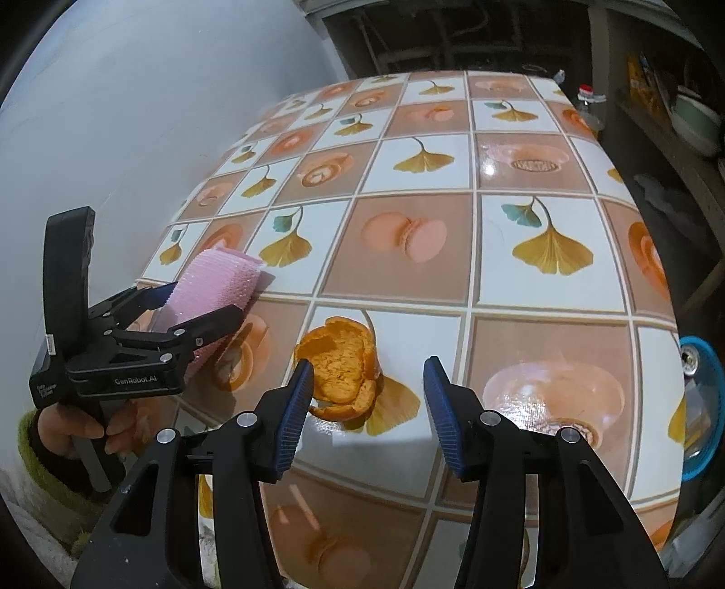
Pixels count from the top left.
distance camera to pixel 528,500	7.9 cm.
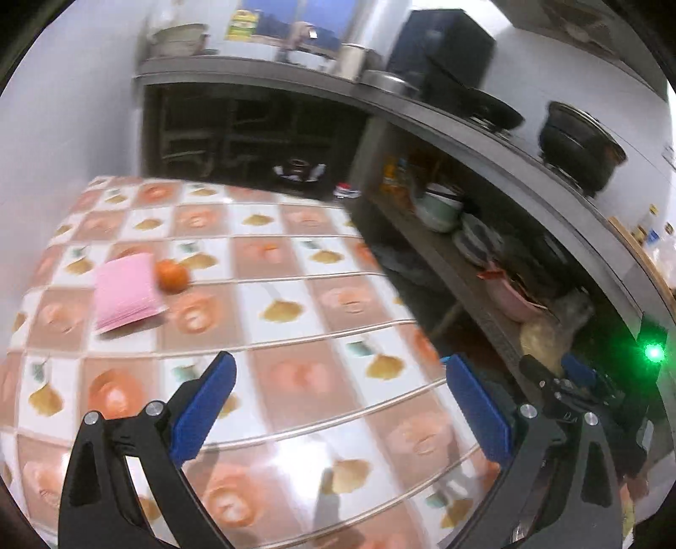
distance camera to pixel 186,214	37.1 cm.
